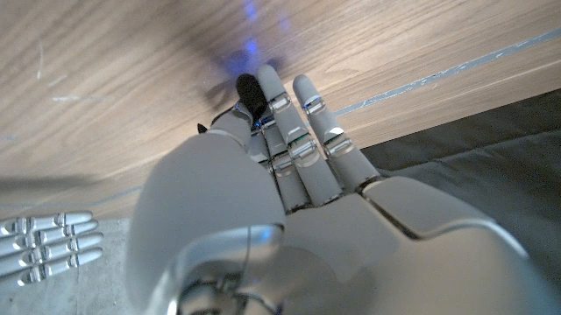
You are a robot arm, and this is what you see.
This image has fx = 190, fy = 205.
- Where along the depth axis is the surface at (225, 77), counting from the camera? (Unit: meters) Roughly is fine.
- 0.17 meters
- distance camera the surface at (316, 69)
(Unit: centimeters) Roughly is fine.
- 18 centimeters
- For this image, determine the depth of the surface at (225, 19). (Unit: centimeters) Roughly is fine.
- 12 centimeters
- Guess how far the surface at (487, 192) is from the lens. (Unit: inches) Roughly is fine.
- 16 inches
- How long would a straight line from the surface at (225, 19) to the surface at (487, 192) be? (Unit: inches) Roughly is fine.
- 23 inches
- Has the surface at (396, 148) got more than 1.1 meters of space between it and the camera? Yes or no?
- no
